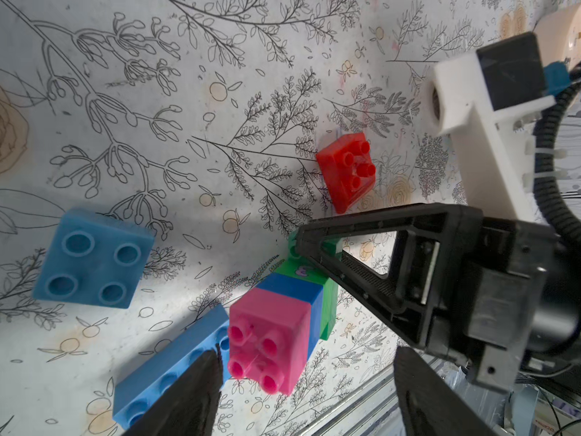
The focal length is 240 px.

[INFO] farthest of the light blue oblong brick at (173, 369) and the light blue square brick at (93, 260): The light blue oblong brick
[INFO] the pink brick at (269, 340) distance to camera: 10.3 cm
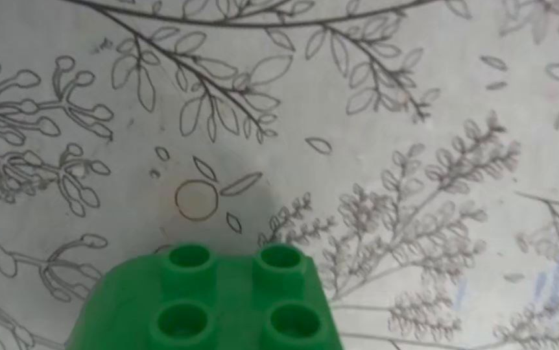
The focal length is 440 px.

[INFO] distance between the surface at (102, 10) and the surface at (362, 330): 8.8 cm
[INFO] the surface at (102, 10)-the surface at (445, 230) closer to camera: The surface at (102, 10)
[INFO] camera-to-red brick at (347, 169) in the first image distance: 16.6 cm
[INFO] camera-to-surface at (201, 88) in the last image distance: 8.5 cm
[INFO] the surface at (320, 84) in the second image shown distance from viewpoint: 8.9 cm
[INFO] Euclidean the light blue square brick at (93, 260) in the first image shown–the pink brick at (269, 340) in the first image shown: 7.8 cm
